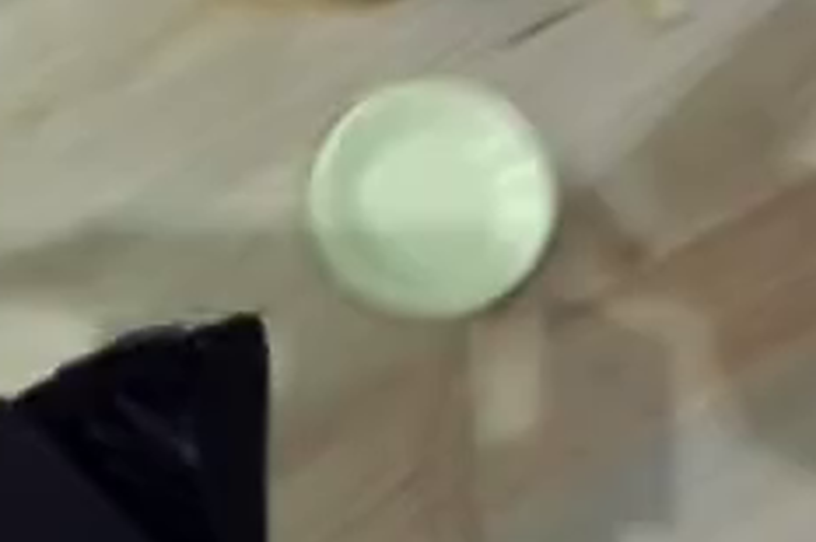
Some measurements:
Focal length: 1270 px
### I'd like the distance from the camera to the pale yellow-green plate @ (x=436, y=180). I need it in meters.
about 0.427 meters

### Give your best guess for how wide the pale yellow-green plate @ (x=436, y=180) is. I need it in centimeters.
about 8.1 centimeters

